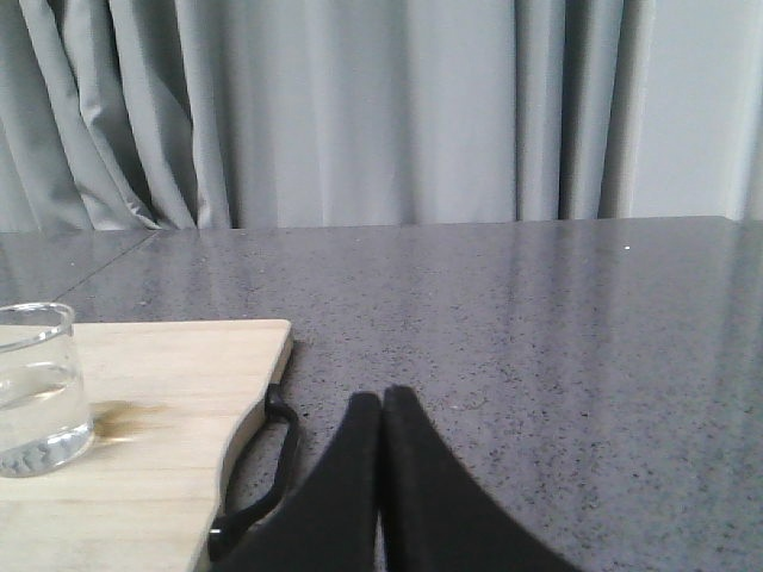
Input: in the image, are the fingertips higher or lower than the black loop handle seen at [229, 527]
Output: higher
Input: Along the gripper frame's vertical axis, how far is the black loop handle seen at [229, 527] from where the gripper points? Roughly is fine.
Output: down 10 centimetres
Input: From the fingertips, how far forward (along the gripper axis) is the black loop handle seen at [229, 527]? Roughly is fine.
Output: around 8 centimetres
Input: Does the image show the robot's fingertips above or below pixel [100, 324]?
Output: below
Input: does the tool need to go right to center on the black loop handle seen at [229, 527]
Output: no
